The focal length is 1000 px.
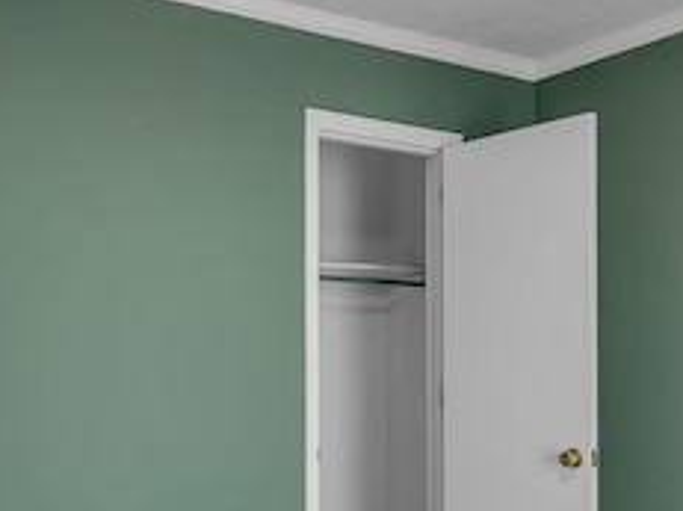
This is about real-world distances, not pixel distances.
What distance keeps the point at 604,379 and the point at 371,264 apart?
49.8 inches

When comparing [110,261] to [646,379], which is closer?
[110,261]

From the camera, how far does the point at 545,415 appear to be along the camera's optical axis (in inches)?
142

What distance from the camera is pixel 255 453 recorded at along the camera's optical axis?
11.2 ft

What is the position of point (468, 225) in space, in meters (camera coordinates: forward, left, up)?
(3.92, -0.46, 0.10)

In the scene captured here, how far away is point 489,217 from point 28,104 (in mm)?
1754

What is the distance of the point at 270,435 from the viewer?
345 cm

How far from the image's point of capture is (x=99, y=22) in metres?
3.18

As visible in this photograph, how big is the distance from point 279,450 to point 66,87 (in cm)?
143

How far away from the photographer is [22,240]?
2930 millimetres

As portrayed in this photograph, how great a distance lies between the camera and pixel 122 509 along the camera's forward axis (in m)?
3.06

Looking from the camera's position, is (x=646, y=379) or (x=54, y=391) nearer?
(x=54, y=391)

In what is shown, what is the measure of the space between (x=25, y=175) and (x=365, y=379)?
7.66 ft

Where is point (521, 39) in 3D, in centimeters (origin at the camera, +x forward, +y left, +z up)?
(414, -68, 83)

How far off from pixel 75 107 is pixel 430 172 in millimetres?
1580

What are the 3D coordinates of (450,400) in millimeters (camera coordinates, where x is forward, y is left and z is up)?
(3939, -411, -570)

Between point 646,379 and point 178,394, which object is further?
point 646,379

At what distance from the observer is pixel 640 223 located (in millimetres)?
3984

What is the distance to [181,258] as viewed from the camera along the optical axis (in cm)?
329

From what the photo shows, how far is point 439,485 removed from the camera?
13.3 feet

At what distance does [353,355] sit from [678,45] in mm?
1923
